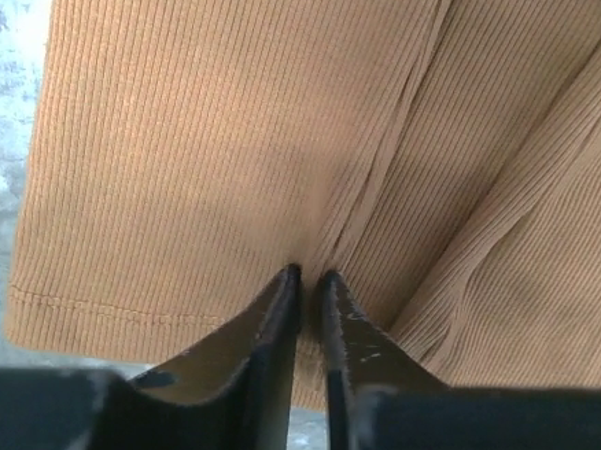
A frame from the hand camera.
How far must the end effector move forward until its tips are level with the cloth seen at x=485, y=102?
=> Looks like 0.025 meters.
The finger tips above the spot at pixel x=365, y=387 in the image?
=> Yes.
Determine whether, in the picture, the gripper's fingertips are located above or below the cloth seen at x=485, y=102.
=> The gripper's fingertips appear below the cloth seen at x=485, y=102 in the picture.
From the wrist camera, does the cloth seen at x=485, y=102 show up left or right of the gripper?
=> Right, I think.
